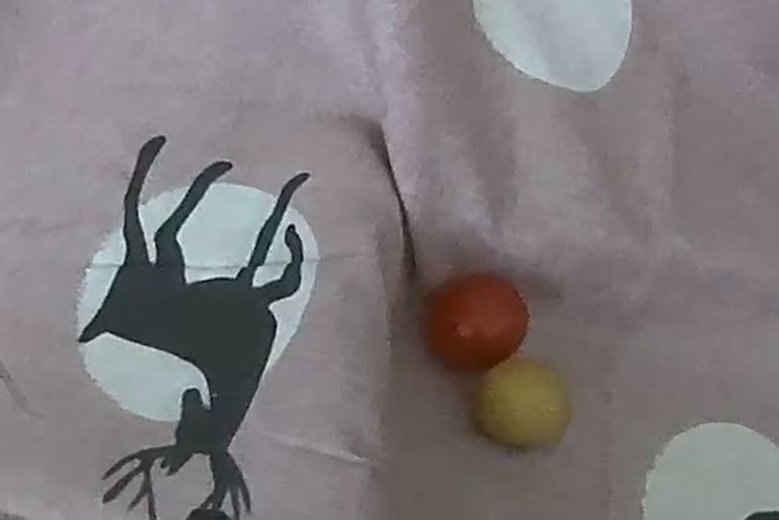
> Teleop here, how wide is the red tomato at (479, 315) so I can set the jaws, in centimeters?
roughly 2.9 centimeters
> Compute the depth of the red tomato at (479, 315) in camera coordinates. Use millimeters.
Maybe 234 millimeters.
